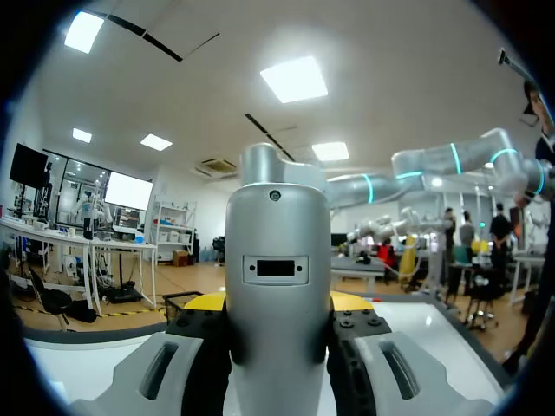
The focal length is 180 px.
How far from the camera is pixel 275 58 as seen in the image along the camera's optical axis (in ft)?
4.533

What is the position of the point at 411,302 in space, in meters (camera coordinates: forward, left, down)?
(0.477, -0.461, 0.315)

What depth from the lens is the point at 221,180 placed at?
5.235 m

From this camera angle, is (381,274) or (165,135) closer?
(381,274)

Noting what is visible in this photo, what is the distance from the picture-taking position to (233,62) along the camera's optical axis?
1.418 meters

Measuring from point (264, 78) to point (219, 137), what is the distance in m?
1.696

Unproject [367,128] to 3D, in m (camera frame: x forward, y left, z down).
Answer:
(2.409, -1.324, -1.332)

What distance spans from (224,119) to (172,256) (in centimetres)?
356.8

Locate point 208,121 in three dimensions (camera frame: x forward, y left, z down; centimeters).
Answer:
(248.8, 116.3, -147.4)

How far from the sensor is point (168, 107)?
2002 mm

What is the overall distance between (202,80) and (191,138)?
152.6 cm

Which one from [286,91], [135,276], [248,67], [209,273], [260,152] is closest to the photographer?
[260,152]

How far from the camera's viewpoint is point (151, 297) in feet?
5.818

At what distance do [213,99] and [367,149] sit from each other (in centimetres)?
271.1

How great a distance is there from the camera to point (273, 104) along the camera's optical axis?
2140 mm

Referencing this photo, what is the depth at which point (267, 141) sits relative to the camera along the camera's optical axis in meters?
3.119

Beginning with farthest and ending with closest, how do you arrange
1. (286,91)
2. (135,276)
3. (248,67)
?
(135,276)
(286,91)
(248,67)

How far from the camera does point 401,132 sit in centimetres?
224.8

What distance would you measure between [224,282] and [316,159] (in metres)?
3.088

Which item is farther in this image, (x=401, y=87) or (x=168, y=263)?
(x=168, y=263)

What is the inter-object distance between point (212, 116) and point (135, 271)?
309.0cm

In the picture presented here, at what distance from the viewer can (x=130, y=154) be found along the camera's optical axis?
3283 mm

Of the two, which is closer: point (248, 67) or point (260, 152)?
point (260, 152)
